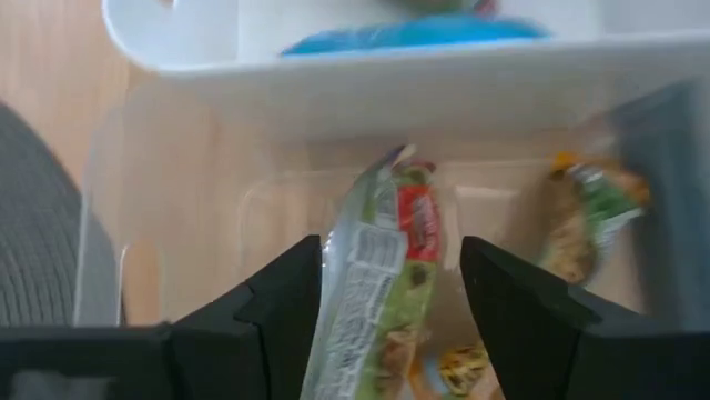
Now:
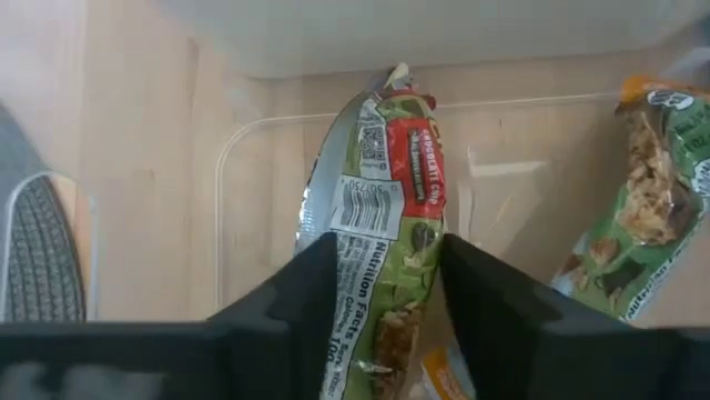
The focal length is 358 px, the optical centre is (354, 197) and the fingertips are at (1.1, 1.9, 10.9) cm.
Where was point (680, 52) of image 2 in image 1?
[596, 133]
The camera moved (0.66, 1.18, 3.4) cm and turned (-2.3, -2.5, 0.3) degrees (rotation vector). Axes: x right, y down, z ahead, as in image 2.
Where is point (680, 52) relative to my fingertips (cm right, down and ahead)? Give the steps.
Match in image 1: (596, 133)
Lens distortion: small
Corrected for the turn = (596, 133) rotated by (2.3, 2.5, -0.3) degrees = (621, 114)
Shift in y = 114 - 52 = 62 px
Pixels from centre = 114 - 197 = -83 px
Depth = (focal length * move down - pixels from centre * move ahead) / shift = (358 * 1.18 - (-83) * 3.4) / 62 = (422.44 - (-282.2)) / 62 = 704.64 / 62 = 11.4 cm
Right of the camera = (x - centre x) * depth / focal length = (680 - 354) * 11.4 / 358 = 10.4 cm
Down from the camera = (y - centre y) * depth / focal length = (52 - 197) * 11.4 / 358 = -4.6 cm
From the fingertips = (right, down, depth) - fingertips = (10.4, -4.6, 11.4) - (1.1, 1.9, 10.9) = (9.3, -6.5, 0.5) cm
Between the fingers? no
